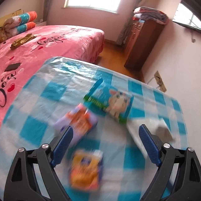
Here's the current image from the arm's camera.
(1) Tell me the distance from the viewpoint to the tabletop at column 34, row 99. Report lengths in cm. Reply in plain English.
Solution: The camera is 19.2 cm from the tabletop at column 34, row 99.
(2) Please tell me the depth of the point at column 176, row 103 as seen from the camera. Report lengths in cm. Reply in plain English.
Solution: Depth: 33.1 cm.
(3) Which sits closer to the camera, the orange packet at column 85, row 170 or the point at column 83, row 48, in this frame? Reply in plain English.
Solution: The orange packet at column 85, row 170 is the nearer one.
